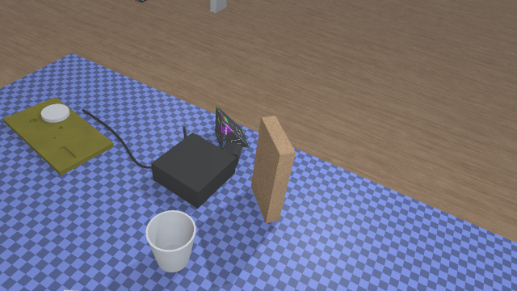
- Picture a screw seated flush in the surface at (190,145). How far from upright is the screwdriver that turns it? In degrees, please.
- 0 degrees.
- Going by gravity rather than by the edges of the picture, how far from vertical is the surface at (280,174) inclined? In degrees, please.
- 0 degrees.
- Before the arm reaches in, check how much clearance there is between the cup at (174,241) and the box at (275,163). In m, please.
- 0.133 meters.
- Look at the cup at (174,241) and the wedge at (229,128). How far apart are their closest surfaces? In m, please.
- 0.225 meters.
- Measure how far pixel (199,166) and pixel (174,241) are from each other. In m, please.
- 0.146 meters.
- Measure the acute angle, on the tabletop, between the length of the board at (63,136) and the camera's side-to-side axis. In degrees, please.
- 39 degrees.
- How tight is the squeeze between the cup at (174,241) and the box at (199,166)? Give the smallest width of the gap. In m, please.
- 0.071 meters.
